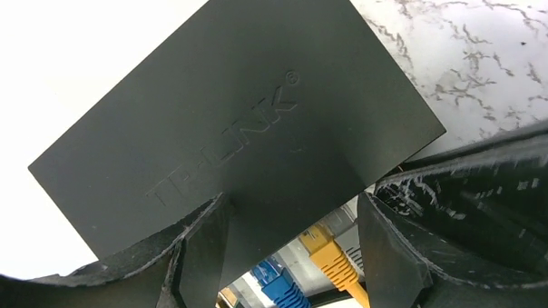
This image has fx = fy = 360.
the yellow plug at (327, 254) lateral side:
right
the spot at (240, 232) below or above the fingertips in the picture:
below
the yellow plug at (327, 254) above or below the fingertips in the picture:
below
